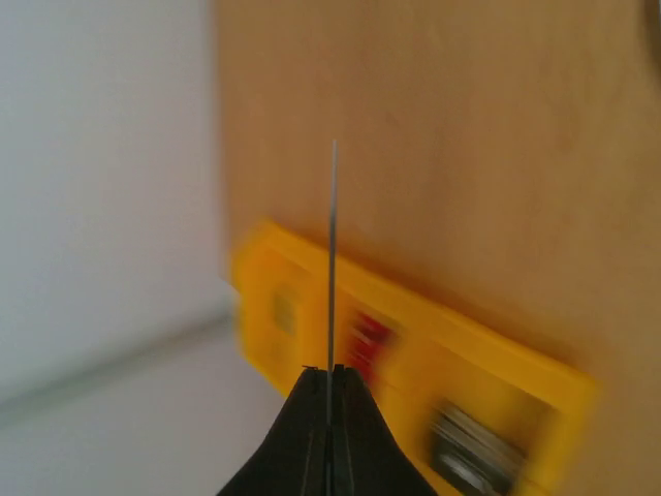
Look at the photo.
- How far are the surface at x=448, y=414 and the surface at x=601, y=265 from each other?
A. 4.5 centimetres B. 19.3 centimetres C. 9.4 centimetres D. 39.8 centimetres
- B.
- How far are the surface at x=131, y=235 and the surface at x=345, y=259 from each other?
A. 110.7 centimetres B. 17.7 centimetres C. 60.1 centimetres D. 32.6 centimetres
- D.
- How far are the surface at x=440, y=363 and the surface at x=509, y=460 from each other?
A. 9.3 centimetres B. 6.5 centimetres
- A.
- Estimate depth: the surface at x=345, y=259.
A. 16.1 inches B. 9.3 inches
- A.
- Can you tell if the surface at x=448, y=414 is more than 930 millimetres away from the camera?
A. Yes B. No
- B.
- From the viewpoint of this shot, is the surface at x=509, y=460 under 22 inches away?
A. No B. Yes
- B.
